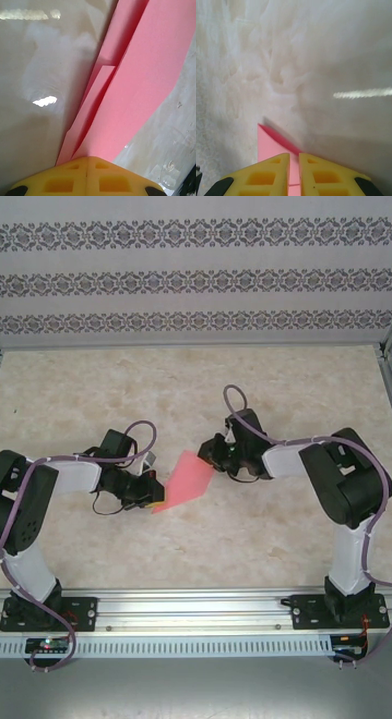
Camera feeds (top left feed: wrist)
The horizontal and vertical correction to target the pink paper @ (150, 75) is 0.04 m to the right and 0.03 m up.
